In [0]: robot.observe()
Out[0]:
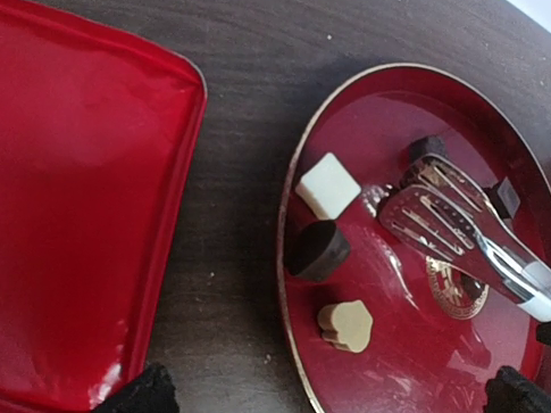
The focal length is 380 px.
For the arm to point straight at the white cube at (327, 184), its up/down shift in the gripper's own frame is 0.9 cm up.
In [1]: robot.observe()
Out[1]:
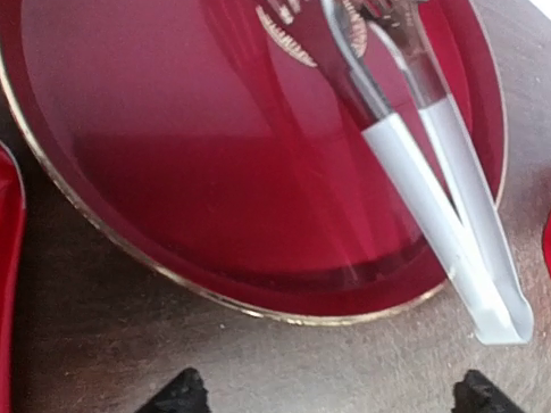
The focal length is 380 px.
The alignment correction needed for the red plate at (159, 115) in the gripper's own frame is 6.5 cm to the left and 5.9 cm up.
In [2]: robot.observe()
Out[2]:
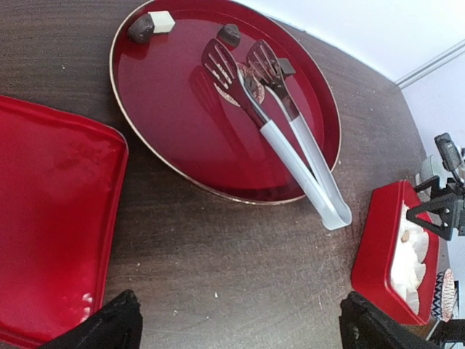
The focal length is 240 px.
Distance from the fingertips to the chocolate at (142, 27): 25.9 cm.
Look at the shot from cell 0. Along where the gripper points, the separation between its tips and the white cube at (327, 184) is 12.0 cm.
